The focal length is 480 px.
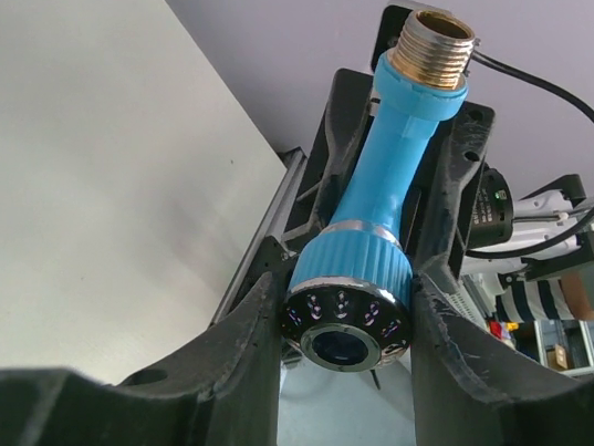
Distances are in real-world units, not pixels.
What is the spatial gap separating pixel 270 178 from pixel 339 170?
0.55 metres

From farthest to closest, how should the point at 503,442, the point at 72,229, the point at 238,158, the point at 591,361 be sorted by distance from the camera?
the point at 591,361, the point at 238,158, the point at 72,229, the point at 503,442

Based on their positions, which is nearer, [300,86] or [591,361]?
[300,86]

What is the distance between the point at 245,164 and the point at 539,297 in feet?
3.84

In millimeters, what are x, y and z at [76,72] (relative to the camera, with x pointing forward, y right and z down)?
(506, -219, -151)

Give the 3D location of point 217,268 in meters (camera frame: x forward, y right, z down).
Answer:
(0.582, -0.093, 0.054)

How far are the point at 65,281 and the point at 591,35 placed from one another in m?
0.68

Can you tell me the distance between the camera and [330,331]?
12.6cm

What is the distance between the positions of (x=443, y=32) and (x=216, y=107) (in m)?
0.58

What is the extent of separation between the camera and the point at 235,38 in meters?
0.73

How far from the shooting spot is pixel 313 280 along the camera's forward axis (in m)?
0.12

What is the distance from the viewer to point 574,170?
2.380ft

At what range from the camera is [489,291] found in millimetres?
1463

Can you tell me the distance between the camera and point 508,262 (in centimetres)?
50.0

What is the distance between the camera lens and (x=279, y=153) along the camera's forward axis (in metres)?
0.84

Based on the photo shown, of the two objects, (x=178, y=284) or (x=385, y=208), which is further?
(x=178, y=284)

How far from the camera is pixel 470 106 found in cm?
23.7

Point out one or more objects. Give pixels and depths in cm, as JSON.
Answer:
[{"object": "tap", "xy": [370, 198], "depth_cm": 14.1}]
